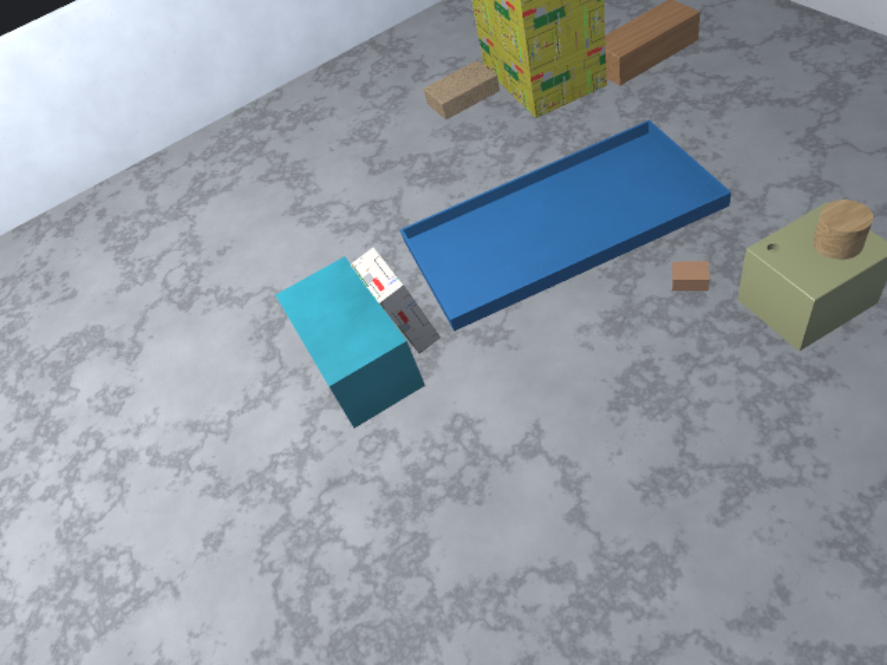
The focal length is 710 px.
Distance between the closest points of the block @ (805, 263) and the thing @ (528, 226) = 4 inches
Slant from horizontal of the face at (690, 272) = 1 deg
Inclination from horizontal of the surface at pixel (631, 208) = 0 deg
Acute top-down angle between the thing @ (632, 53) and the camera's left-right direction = 32 deg
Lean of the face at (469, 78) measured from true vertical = 90 deg
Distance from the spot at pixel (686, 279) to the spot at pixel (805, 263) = 4 inches
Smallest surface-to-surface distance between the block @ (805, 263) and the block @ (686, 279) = 1 inch
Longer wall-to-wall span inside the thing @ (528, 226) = 11 inches
